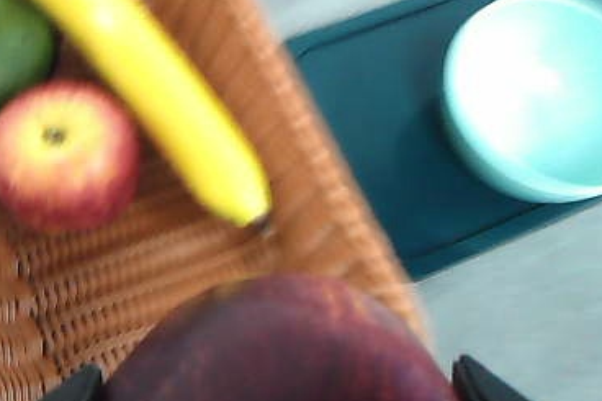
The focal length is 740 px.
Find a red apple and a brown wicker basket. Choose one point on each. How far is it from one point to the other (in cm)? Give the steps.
Red apple: pixel (61, 141), depth ~ 32.8 cm
Brown wicker basket: pixel (20, 308), depth ~ 36.0 cm
Gap across the image ~ 8.3 cm
Depth gap = 36.0 - 32.8 = 3.2 cm
Straight-line distance = sqrt(gap across the image**2 + depth gap**2) = sqrt(8.3**2 + 3.2**2) = 8.9 cm
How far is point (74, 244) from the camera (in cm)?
38.1
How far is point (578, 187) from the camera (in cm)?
38.6
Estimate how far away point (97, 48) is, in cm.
36.5
